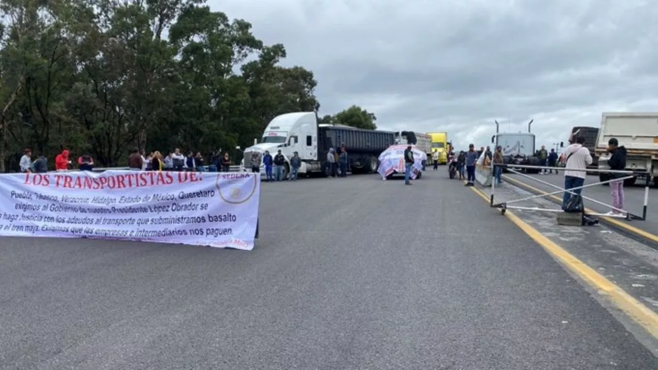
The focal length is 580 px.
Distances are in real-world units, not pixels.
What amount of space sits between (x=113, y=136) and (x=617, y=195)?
39.7 metres

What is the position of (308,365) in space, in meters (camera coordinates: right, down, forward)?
(-0.15, 1.30, 4.21)

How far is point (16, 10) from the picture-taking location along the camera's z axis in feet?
117

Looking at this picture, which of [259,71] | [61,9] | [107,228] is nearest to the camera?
[107,228]

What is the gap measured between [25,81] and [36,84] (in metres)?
0.81

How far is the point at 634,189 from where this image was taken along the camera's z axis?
22.0 meters

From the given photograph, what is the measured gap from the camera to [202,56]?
1826 inches

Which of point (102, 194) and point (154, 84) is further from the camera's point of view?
point (154, 84)

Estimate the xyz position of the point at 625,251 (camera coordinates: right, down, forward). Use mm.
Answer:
(4395, 985, 8648)

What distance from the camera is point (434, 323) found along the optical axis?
16.8 feet

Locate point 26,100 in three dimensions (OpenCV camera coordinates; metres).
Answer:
(-19.13, -5.32, 37.00)

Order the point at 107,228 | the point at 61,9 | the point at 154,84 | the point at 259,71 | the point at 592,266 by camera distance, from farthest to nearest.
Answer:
the point at 259,71 > the point at 154,84 > the point at 61,9 > the point at 107,228 > the point at 592,266

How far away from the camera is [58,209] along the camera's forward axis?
10.6 meters

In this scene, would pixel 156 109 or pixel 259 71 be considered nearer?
pixel 156 109

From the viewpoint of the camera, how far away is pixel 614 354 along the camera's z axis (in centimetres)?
436

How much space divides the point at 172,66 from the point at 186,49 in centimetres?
391

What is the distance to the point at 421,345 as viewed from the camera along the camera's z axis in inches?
181

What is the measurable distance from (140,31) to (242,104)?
11923 millimetres

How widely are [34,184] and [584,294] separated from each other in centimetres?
949

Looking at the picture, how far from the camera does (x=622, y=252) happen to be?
8.56 m

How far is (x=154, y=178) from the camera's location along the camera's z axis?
395 inches

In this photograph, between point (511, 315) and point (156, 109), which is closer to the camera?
point (511, 315)

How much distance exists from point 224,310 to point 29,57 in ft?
108
